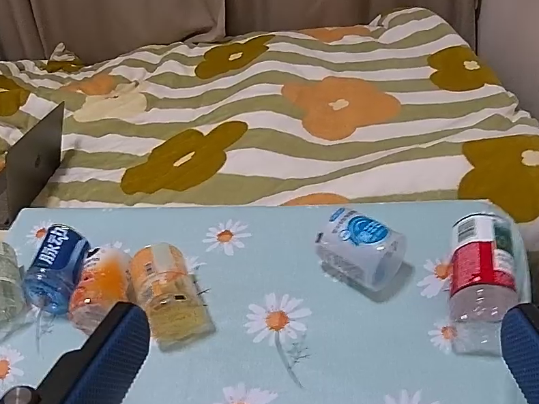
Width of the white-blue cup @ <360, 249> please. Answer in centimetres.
Approximately 8.3cm
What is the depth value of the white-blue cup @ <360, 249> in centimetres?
Approximately 38.1cm
